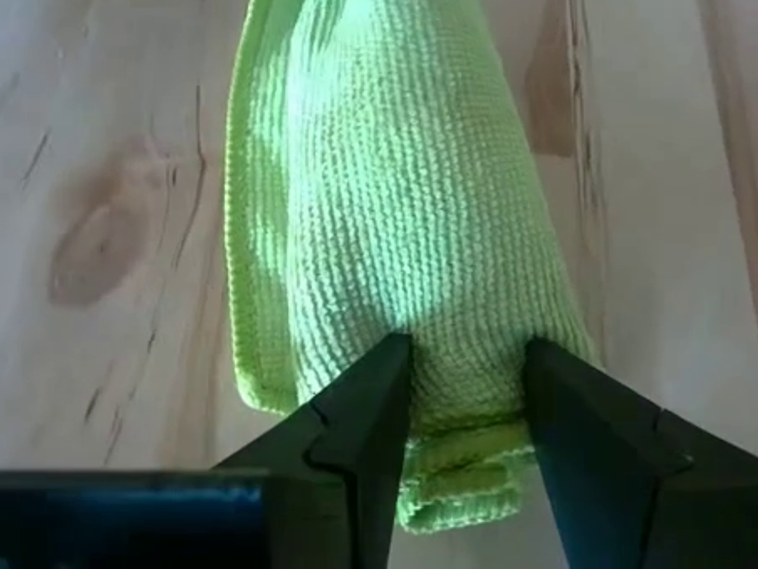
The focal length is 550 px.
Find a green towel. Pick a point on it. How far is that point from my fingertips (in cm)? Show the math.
Where the fingertips would meet: at (477, 367), depth ≈ 11.0 cm
Green towel: at (391, 239), depth ≈ 10.7 cm
Forward = object depth - fingertip depth = 10.7 - 11.0 = -0.3 cm
Right of the fingertips ≈ -1.7 cm
Down from the fingertips ≈ -2.6 cm
Distance = √(forward² + right² + down²) = √((-0.3)² + (-1.7)² + (-2.6)²) = 3.1 cm
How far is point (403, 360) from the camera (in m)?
0.095
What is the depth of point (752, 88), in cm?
18.3
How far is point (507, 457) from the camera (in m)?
0.104
